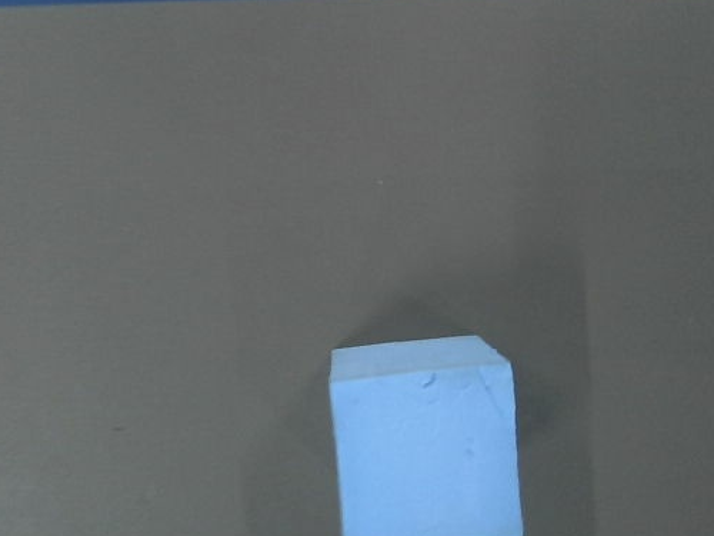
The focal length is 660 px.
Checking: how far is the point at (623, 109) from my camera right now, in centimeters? 27.9 centimeters
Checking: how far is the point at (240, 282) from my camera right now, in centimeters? 27.9 centimeters
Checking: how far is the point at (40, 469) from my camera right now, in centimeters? 28.2 centimeters
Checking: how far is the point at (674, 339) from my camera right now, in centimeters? 28.6 centimeters
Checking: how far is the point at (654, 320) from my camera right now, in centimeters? 28.6 centimeters
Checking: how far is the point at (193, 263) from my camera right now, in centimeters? 27.8 centimeters
